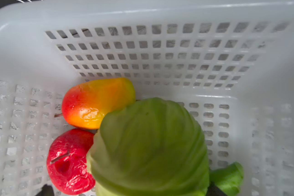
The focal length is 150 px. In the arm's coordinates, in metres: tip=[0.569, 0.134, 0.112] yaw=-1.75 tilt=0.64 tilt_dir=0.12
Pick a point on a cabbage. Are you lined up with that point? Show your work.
Cabbage: at (149, 154)
Going straight down, the gripper lands at: (129, 192)
Offset right in the picture ≈ 0.012 m
Offset up in the picture ≈ 0.022 m
Picture right, in the arm's axes = (cos(yaw), sin(yaw)) = (cos(-1.75), sin(-1.75)) = (-0.178, -0.984)
Picture up, in the arm's axes = (-sin(yaw), cos(yaw)) = (0.984, -0.178)
Move = offset right × picture right + offset up × picture up = 0.012 × (-0.178, -0.984) + 0.022 × (0.984, -0.178) = (0.020, -0.016) m
Target = tip + move = (0.569, 0.134) + (0.020, -0.016) = (0.589, 0.118) m
Distance to move = √(0.020² + (-0.016)²) = 0.026 m
Lined up (within 0.02 m)? 0.026 ≥ 0.02, so no
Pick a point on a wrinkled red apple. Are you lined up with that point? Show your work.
Wrinkled red apple: at (68, 164)
Going straight down, the gripper lands at: (129, 192)
Offset right in the picture ≈ -0.066 m
Offset up in the picture ≈ 0.007 m
Picture right, in the arm's axes = (cos(yaw), sin(yaw)) = (cos(-1.75), sin(-1.75)) = (-0.178, -0.984)
Picture up, in the arm's axes = (-sin(yaw), cos(yaw)) = (0.984, -0.178)
Move = offset right × picture right + offset up × picture up = -0.066 × (-0.178, -0.984) + 0.007 × (0.984, -0.178) = (0.019, 0.064) m
Target = tip + move = (0.569, 0.134) + (0.019, 0.064) = (0.588, 0.198) m
Distance to move = √(0.019² + 0.064²) = 0.067 m
Lined up (within 0.02 m)? 0.067 ≥ 0.02, so no
